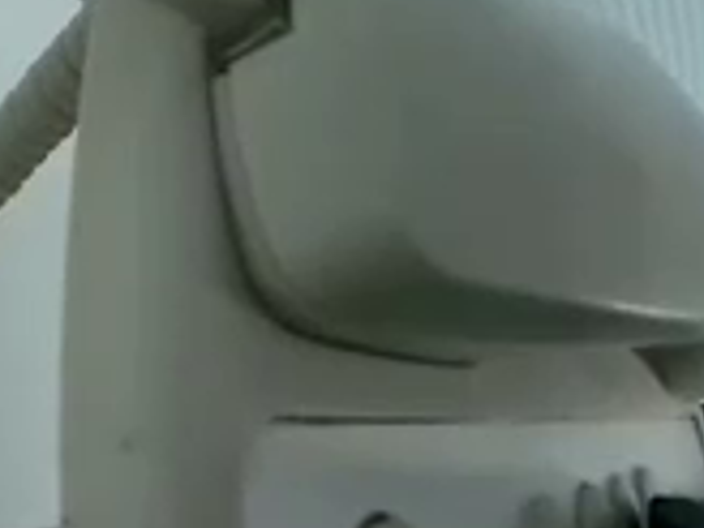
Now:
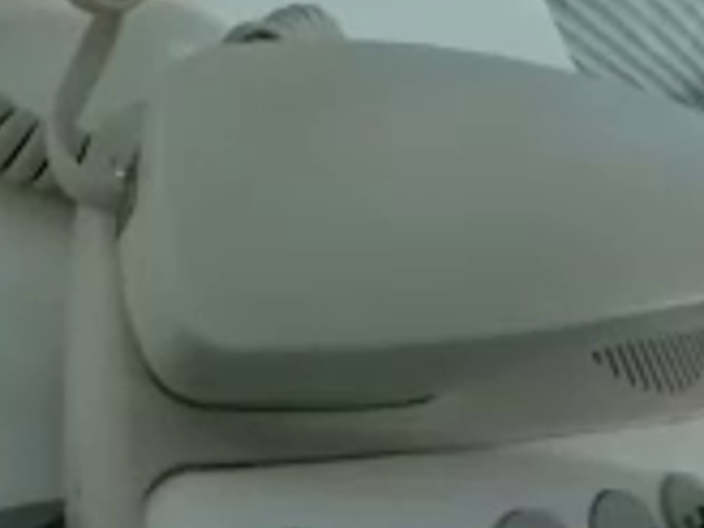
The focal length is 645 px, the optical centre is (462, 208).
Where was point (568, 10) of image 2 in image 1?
hidden
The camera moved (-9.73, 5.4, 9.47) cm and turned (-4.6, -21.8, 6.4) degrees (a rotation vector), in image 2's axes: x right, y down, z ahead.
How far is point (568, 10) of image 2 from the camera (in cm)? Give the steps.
In image 1: hidden, so can't triangulate
Estimated depth ~ 62.0 cm
